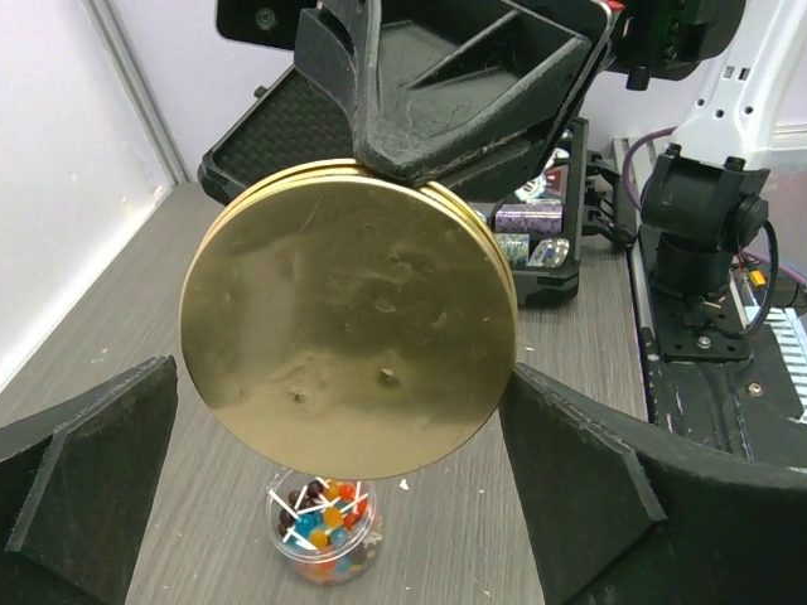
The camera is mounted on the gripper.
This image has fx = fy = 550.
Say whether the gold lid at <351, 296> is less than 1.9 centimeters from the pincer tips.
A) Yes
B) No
B)
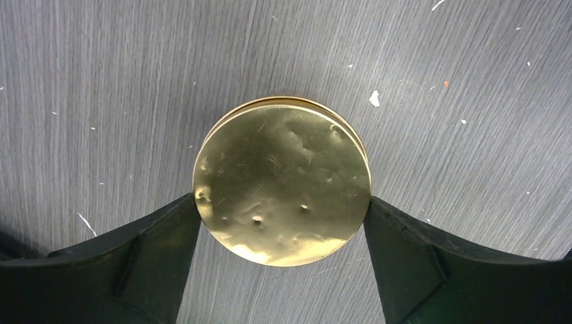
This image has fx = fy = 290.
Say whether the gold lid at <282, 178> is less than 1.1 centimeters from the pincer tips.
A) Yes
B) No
B)
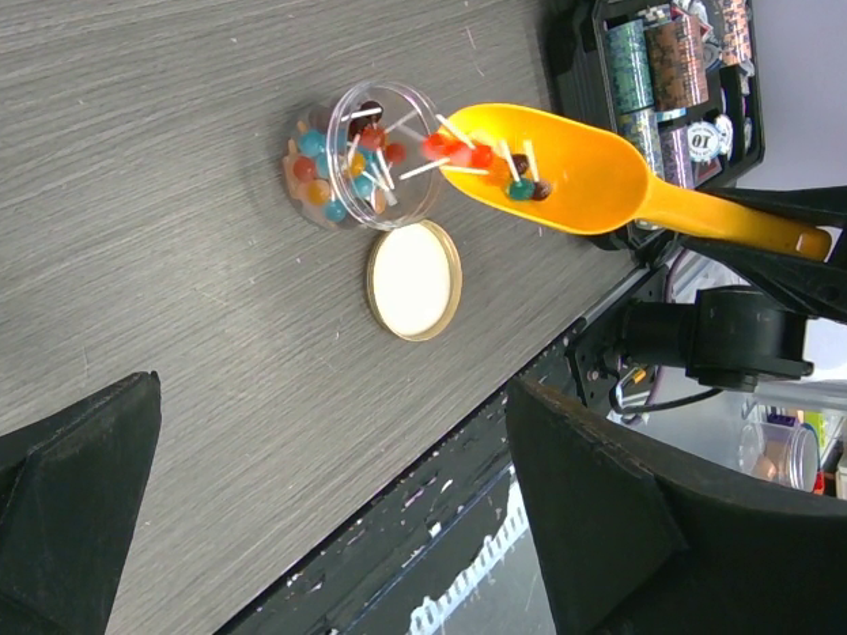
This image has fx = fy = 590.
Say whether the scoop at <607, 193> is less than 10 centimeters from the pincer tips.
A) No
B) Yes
A)
